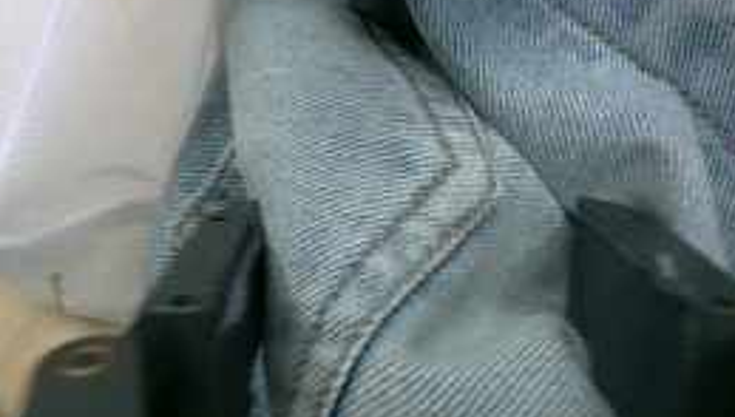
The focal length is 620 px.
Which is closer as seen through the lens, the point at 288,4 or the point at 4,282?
the point at 288,4

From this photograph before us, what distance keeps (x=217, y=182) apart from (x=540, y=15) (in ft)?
0.22

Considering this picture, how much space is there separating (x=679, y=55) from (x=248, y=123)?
7.6 centimetres

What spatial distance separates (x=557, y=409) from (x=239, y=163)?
0.212 feet

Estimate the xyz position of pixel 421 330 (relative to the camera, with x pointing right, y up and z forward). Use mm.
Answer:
(7, -16, 80)

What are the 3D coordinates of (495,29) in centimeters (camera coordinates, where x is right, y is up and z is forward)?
(2.3, 3.2, 11.1)

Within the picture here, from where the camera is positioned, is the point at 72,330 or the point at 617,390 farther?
the point at 72,330

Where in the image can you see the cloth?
(41, 46)

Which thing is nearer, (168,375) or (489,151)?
(168,375)

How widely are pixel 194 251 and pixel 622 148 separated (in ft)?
0.20

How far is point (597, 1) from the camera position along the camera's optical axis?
108 mm

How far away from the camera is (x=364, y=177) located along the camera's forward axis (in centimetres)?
10.1

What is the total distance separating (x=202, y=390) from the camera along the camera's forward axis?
71 mm

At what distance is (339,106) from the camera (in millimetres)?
111

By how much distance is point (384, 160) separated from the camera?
105 millimetres

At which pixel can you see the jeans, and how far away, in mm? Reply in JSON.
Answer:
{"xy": [410, 290], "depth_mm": 82}

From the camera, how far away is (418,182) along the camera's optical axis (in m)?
0.10

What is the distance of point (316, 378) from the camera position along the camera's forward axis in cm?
7.8

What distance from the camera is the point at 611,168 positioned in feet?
0.29
